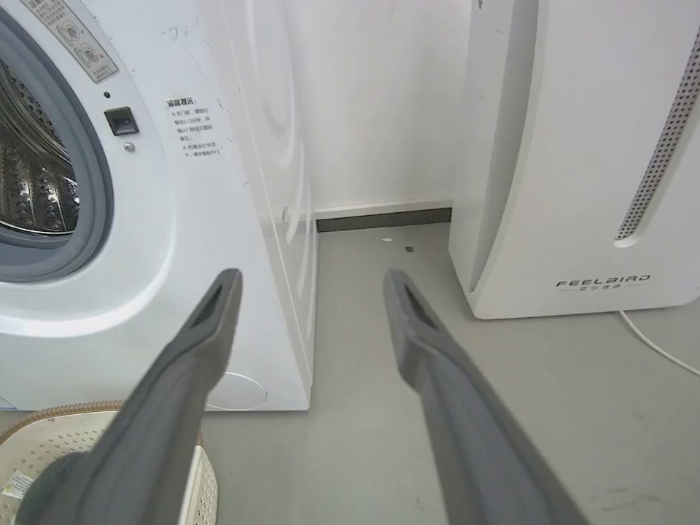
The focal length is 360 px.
- lens-to-spot at pixel (x=61, y=432) distance (centimeters): 44.8
- true distance the spot at pixel (x=421, y=359) to the spot at pixel (x=272, y=348) (centimeters): 39.0
- the spot at pixel (x=364, y=366) depth (from camera) (centimeters): 64.6
- lens-to-spot at pixel (x=272, y=348) distance (centimeters): 45.1
- the spot at pixel (x=351, y=335) range from camera (centimeters): 70.3
- foreground pick, the spot at pixel (x=160, y=432) vs the spot at pixel (x=578, y=367): spot at pixel (x=160, y=432)
- distance the spot at pixel (x=160, y=432) to the spot at pixel (x=351, y=335) (centimeters): 65.5
